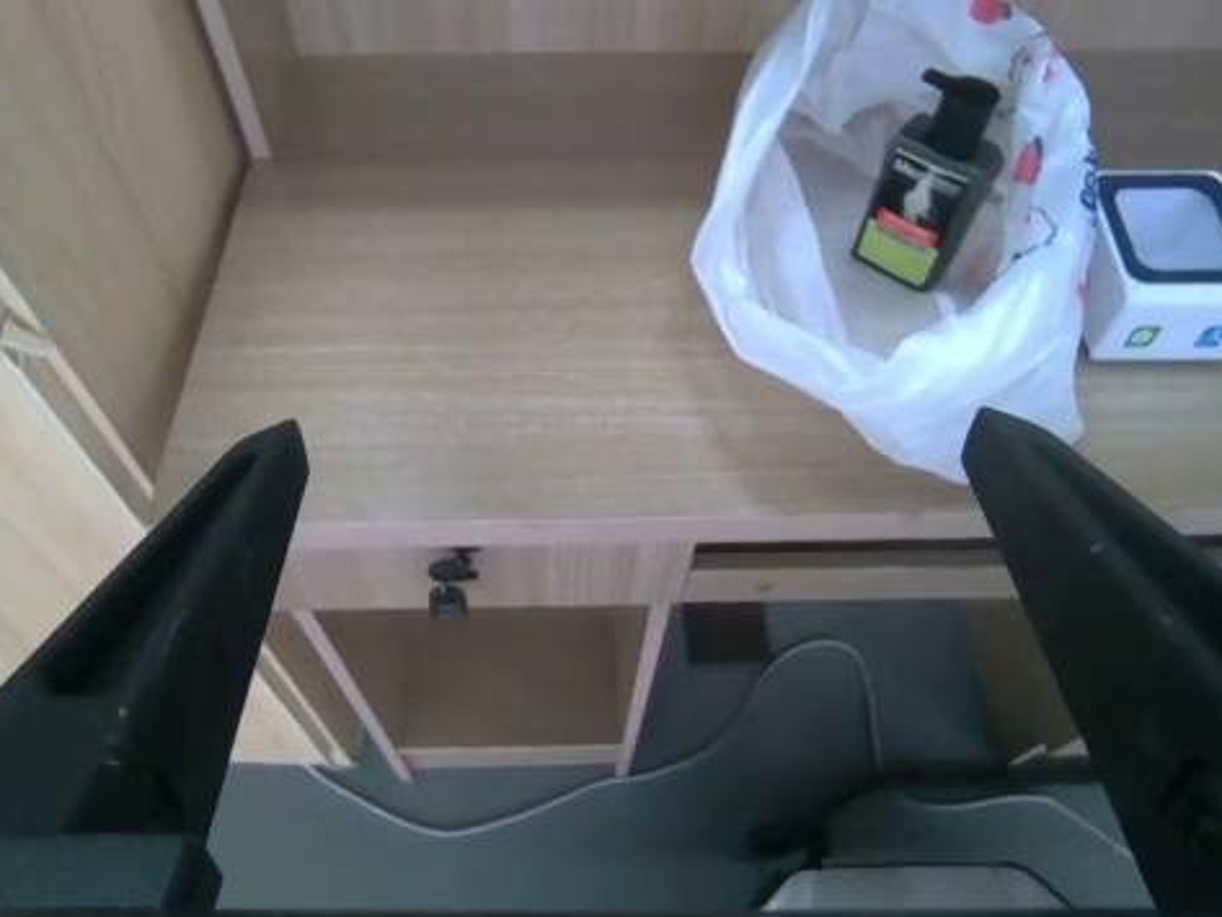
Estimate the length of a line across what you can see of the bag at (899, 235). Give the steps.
Actual size ≈ 21.5 cm
Opposite edges: (703, 222), (1092, 249)
Size in pixels = √((1092 - 703)² + (249 - 222)²) = 390 px
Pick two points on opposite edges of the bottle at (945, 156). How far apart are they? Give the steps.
Actual size ≈ 13.1 cm
Opposite edges: (891, 274), (982, 80)
Size in pixels = √((982 - 891)² + (274 - 80)²) = 214 px
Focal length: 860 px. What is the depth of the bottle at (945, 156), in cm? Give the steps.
Depth = focal length × actual size / size in pixels = 860 × 13.1 / 214 = 52.6 cm
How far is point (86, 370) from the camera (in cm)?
46.8
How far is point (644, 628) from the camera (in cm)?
71.6
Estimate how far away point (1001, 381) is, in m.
0.438
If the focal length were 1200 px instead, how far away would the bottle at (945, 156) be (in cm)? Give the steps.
Depth = focal length × actual size / size in pixels = 1200 × 13.1 / 214 = 73.5 cm
